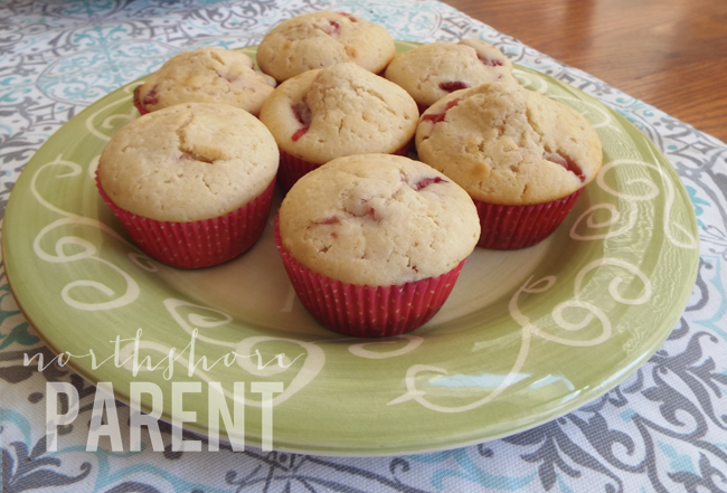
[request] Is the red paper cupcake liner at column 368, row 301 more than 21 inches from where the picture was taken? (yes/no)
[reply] No
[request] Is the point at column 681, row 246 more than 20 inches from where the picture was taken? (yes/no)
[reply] No
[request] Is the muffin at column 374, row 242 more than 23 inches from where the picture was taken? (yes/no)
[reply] No
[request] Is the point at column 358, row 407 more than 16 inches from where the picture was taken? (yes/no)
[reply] No
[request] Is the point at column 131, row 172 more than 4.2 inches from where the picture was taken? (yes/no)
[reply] Yes
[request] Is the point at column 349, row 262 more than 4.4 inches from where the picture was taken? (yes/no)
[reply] Yes
